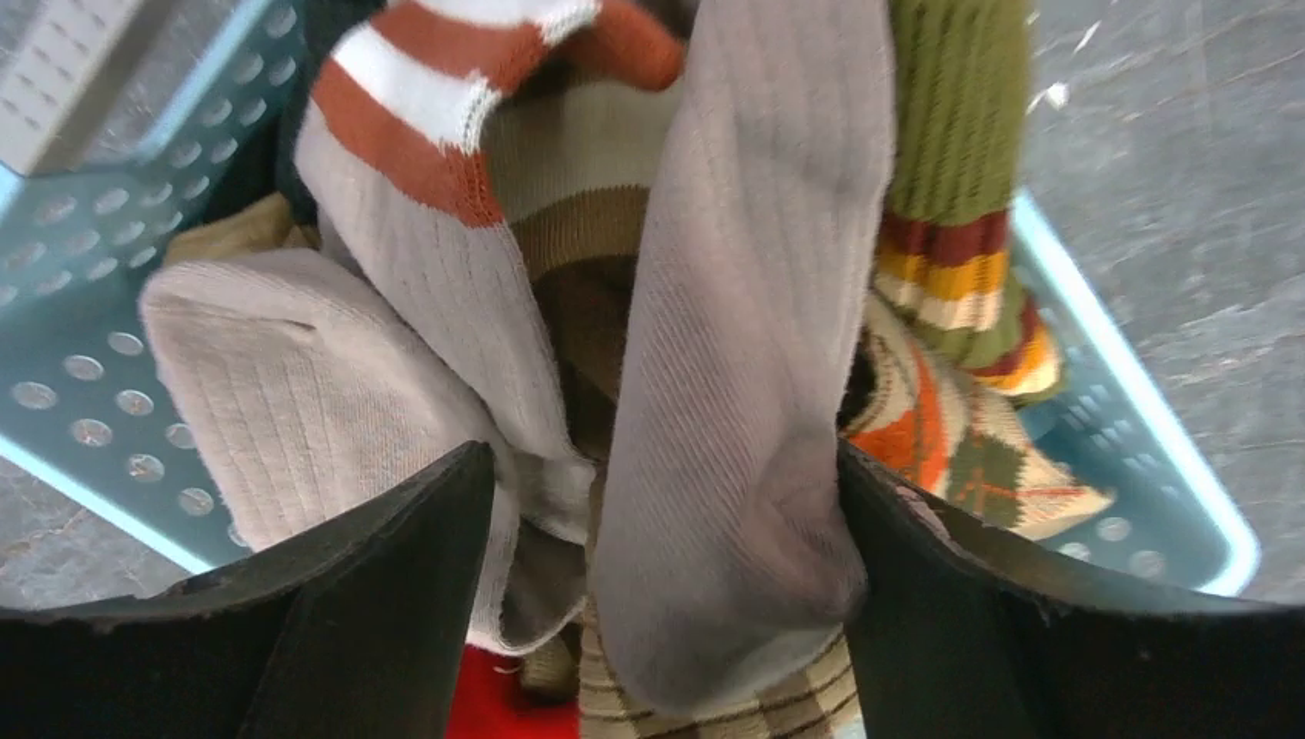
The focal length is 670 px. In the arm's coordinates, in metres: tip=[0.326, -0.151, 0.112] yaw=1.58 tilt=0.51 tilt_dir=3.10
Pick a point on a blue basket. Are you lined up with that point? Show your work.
Blue basket: pixel (93, 430)
Where the gripper would land: (654, 455)
Gap right in the picture ≈ -0.142 m
Gap up in the picture ≈ -0.003 m
Picture right, in the arm's axes = (cos(yaw), sin(yaw)) = (cos(1.58), sin(1.58)) = (-0.009, 1.000)
Picture up, in the arm's axes = (-sin(yaw), cos(yaw)) = (-1.000, -0.009)
Move = gap right × picture right + gap up × picture up = -0.142 × (-0.009, 1.000) + (-0.003) × (-1.000, -0.009) = (0.004, -0.142) m
Goal = tip + move = (0.326, -0.151) + (0.004, -0.142) = (0.330, -0.293) m
Length of the move = √(0.004² + (-0.142)²) = 0.142 m
Lined up (within 0.02 m)? 0.142 ≥ 0.02, so no
